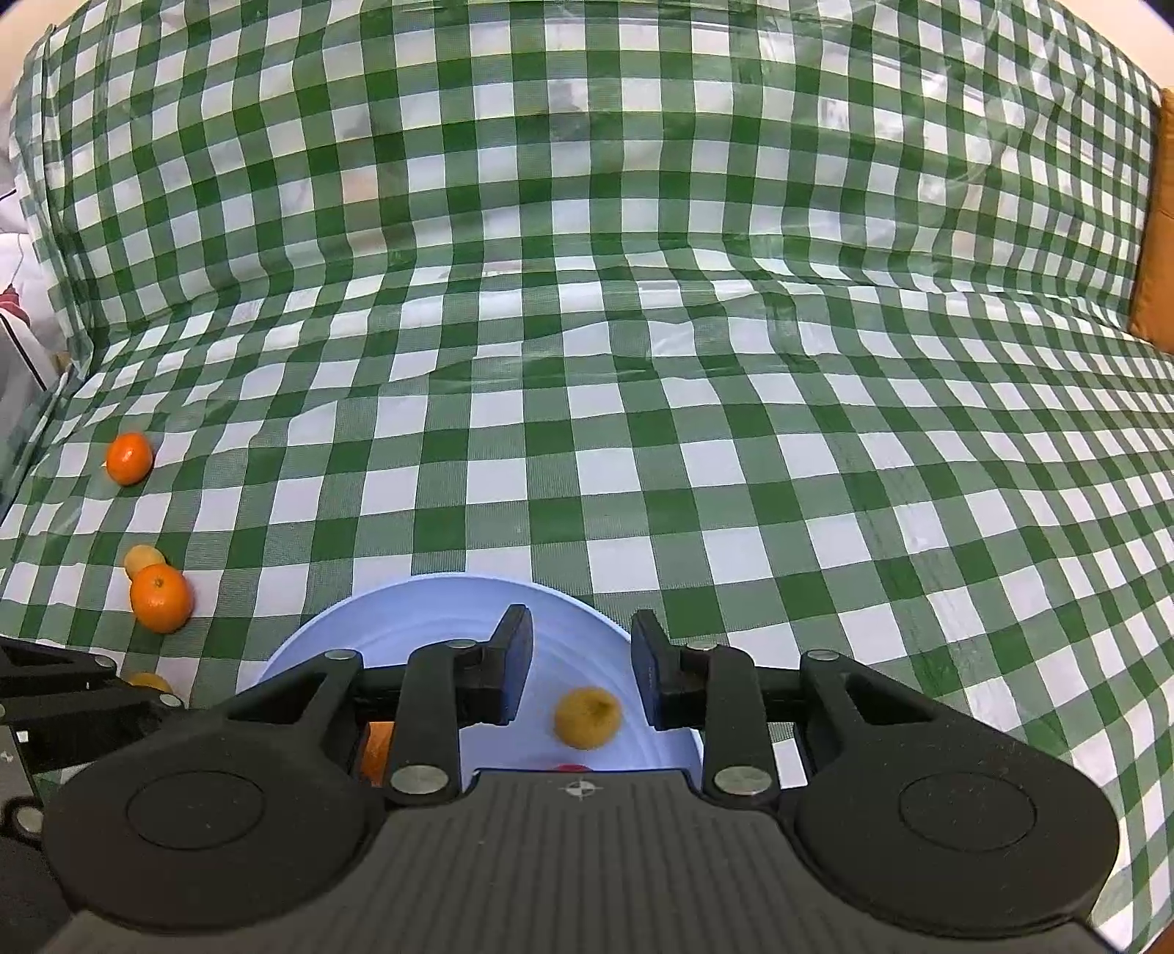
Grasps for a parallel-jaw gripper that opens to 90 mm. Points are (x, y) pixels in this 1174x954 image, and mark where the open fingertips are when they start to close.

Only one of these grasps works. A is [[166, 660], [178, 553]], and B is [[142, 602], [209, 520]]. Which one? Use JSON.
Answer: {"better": "A", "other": "finger_hits_object"}

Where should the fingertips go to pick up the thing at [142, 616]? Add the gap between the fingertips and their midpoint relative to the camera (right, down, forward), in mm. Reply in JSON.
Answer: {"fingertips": [[134, 634], [203, 575]], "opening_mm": 60, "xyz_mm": [-237, 65, 241]}

